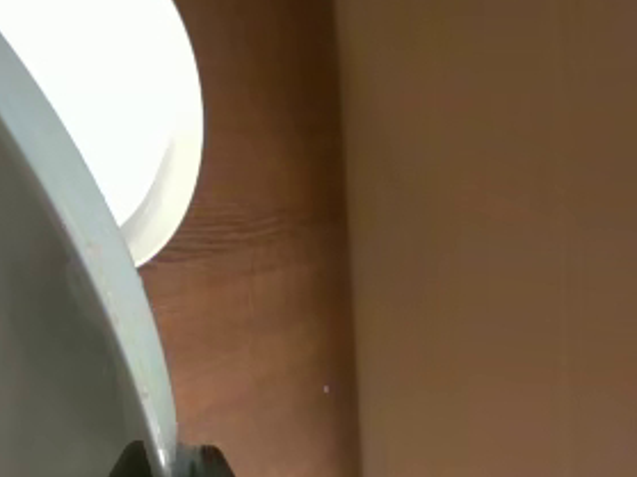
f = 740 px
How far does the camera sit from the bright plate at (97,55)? around 0.394 meters
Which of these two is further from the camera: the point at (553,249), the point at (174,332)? the point at (553,249)
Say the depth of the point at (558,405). around 0.650 meters
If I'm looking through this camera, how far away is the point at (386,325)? around 0.705 meters
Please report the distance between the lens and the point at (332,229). around 0.681 meters
